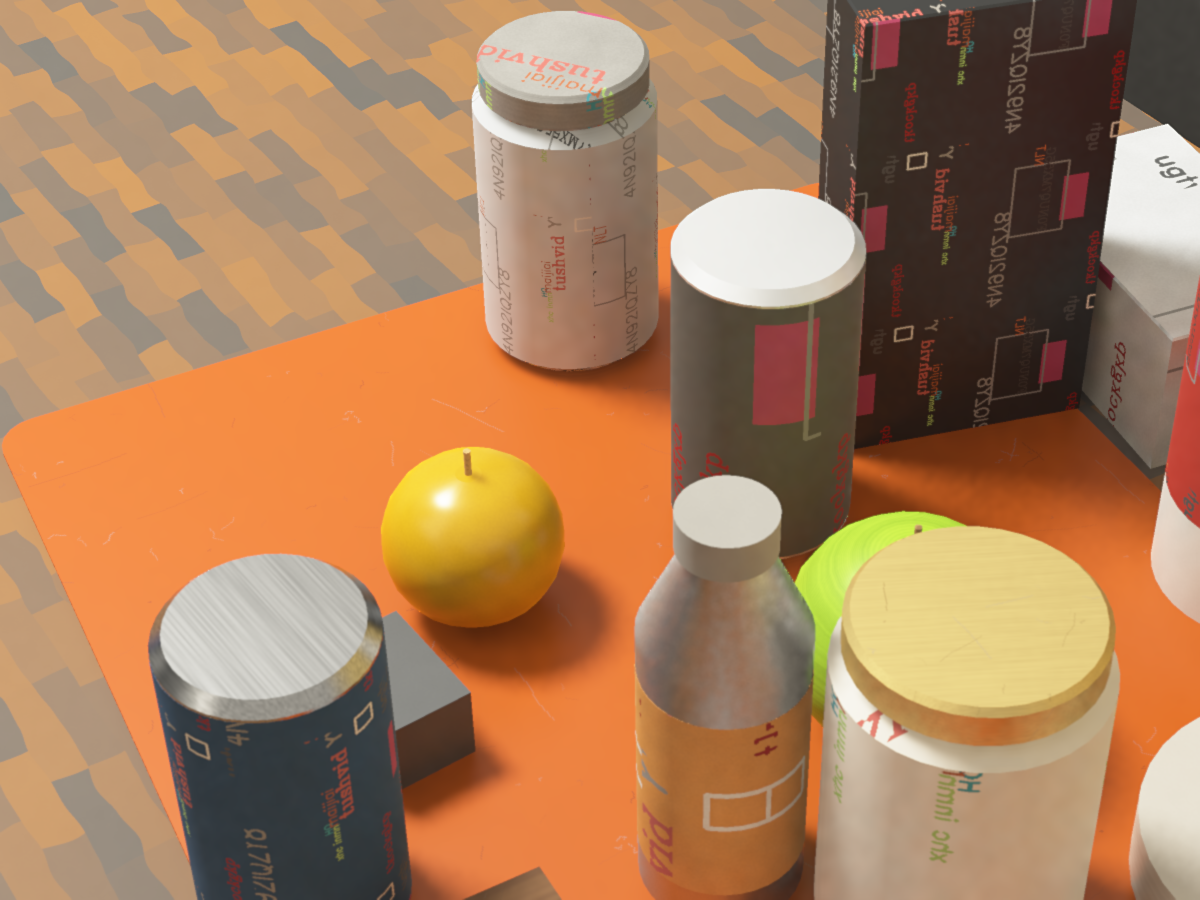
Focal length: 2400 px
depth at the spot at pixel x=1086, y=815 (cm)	68
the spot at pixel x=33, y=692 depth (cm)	83
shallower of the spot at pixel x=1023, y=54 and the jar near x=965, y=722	jar near x=965, y=722
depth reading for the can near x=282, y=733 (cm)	65
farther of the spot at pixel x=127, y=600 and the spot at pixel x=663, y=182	spot at pixel x=663, y=182
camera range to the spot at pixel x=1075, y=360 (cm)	91
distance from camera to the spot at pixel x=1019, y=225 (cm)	86
